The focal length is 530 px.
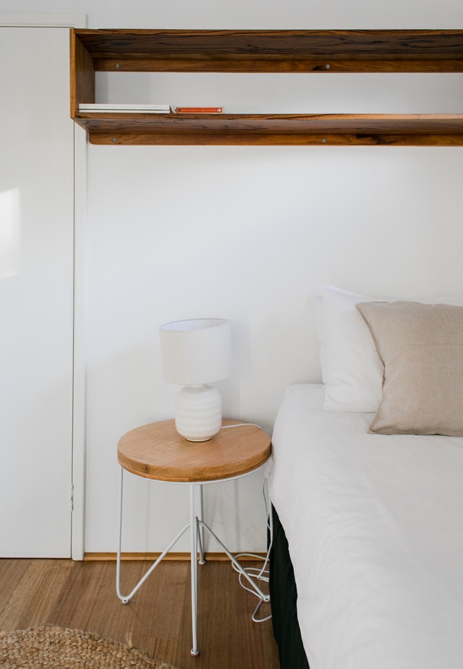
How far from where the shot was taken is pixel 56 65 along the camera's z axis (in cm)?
210

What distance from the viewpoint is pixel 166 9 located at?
6.87 feet

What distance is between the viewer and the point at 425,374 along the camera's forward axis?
155 centimetres

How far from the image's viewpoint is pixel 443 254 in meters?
2.17

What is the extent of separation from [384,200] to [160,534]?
66.2 inches

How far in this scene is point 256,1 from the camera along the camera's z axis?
2.09 metres

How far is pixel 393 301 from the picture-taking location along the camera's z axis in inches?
79.7

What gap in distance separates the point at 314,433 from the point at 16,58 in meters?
1.86

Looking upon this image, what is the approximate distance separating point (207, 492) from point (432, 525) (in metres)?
1.39

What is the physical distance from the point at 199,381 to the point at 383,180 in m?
1.12

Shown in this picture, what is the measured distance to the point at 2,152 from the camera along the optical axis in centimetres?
213

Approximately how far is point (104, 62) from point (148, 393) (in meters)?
1.34

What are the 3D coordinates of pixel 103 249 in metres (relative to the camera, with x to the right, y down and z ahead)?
(-0.53, -0.35, 2.17)

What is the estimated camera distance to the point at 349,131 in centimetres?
210

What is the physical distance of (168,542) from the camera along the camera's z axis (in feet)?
7.35

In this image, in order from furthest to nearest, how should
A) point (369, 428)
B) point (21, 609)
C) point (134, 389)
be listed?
point (134, 389)
point (21, 609)
point (369, 428)

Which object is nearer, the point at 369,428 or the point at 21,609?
the point at 369,428

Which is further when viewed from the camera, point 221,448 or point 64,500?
point 64,500

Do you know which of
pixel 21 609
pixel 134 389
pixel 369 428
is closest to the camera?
pixel 369 428

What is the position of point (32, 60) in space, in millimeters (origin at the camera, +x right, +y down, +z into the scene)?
(-796, -1095, 2102)

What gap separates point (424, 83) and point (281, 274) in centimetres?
95

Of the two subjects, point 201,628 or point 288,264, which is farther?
point 288,264

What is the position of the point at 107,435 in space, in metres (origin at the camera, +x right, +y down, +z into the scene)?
(-0.52, 0.43, 2.22)
